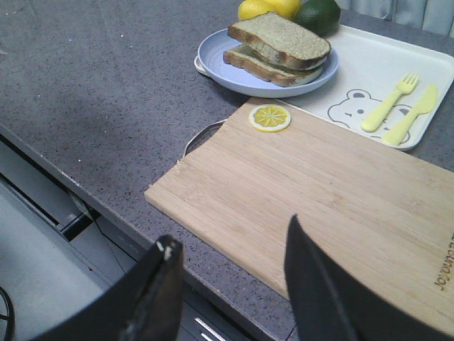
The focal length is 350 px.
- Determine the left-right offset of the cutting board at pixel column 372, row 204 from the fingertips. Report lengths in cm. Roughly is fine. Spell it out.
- right by sixteen centimetres
